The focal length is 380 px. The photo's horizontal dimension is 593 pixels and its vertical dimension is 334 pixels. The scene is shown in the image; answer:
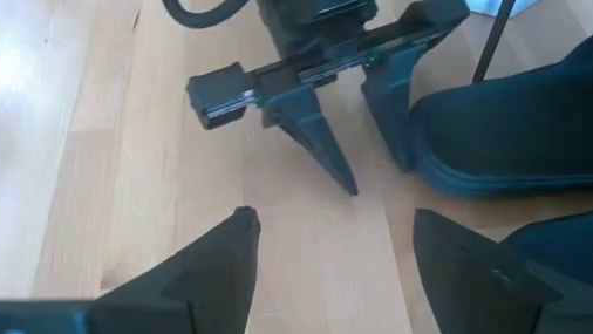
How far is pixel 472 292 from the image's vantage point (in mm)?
77

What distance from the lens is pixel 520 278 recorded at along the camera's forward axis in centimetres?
6.7

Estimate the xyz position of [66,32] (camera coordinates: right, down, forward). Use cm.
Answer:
(-22.7, -13.3, 37.9)

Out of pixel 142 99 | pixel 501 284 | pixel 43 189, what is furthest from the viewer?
pixel 142 99

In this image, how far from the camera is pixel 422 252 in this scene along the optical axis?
10.0cm

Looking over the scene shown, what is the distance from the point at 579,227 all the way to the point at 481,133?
0.246 feet

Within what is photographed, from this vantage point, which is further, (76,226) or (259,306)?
(76,226)

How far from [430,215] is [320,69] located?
0.146 meters

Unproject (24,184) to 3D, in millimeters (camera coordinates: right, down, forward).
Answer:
(-207, 13, 290)

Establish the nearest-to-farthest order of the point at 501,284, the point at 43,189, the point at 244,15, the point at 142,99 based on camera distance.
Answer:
the point at 501,284 < the point at 43,189 < the point at 142,99 < the point at 244,15

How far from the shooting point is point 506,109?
0.805 ft

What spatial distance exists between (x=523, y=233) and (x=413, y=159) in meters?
0.075

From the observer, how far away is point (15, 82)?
350 mm

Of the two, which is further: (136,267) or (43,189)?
(43,189)

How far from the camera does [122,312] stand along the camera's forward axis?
38mm

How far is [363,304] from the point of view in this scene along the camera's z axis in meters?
0.220

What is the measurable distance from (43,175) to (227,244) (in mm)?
278

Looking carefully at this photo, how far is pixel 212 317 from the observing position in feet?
0.219

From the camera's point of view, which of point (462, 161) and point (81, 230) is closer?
point (462, 161)

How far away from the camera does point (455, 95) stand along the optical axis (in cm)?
25.2

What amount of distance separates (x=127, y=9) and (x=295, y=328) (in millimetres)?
347

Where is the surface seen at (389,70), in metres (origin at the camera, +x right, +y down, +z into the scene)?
(0.057, -0.059, 0.234)

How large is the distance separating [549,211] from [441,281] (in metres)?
0.191
